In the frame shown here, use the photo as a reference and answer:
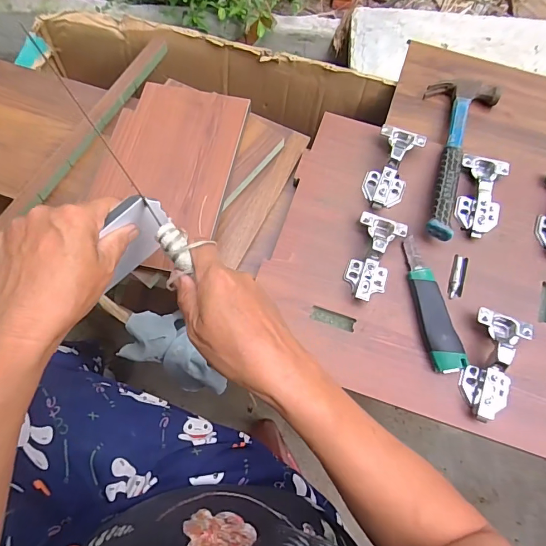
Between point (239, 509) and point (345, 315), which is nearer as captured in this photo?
point (239, 509)

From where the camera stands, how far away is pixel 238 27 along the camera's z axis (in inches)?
49.15

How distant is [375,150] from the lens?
553 mm

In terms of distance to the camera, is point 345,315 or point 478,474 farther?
point 478,474

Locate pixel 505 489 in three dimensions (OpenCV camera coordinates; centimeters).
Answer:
(53.2, 49.6, 93.2)

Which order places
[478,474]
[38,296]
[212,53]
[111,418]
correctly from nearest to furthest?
1. [38,296]
2. [111,418]
3. [212,53]
4. [478,474]

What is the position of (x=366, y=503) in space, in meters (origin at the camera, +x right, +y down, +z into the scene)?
(0.066, 0.164, 0.289)

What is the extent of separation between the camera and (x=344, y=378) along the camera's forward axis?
47.5 centimetres

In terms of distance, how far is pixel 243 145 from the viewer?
1.789ft

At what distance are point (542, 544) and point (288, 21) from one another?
156.4 centimetres

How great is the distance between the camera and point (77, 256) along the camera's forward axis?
0.272 metres

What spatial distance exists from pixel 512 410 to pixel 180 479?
35.5cm

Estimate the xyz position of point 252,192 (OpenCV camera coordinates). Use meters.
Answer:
(-0.027, -0.107, 0.541)

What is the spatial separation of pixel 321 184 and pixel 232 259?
15.5cm

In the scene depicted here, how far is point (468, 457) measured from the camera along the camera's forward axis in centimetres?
94.1

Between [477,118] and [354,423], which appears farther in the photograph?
[477,118]

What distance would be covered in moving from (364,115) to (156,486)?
0.589m

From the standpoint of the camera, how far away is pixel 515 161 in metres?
0.544

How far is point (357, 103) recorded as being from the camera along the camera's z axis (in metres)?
0.644

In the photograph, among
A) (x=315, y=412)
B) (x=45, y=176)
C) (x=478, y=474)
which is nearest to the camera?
(x=315, y=412)

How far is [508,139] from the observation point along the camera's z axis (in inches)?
22.22

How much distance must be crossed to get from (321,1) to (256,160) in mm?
1112

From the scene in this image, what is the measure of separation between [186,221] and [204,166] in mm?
79
